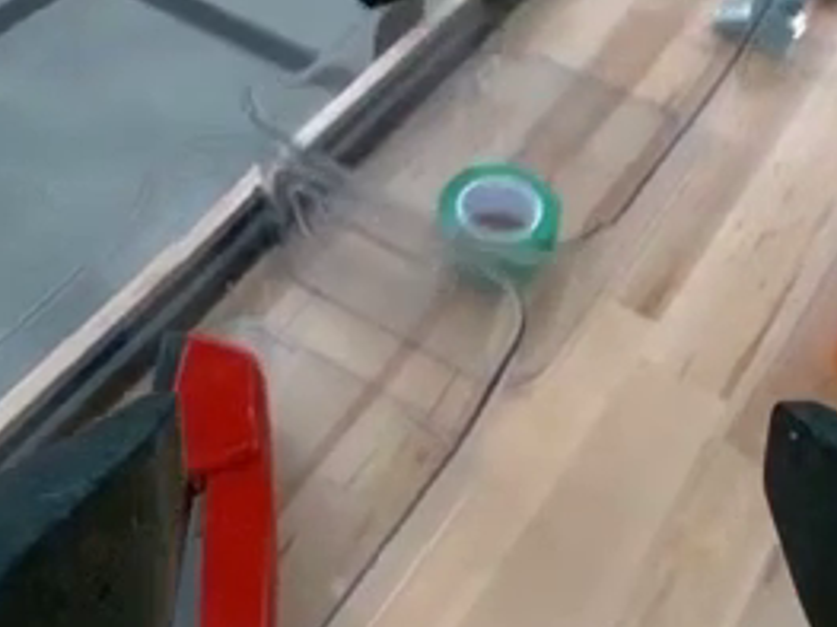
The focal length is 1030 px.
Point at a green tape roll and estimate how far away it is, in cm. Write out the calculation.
Pixel: (494, 208)
Opposite edges: (441, 204), (555, 235)
Apparent size = √((555 - 441)² + (235 - 204)²) = 118 px
True size ≈ 5.9 cm
Depth = focal length · true size / apparent size = 1030 · 5.9 / 118 = 51.5 cm
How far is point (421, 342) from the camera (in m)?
0.50
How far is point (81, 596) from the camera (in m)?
0.08
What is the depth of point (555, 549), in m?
0.43
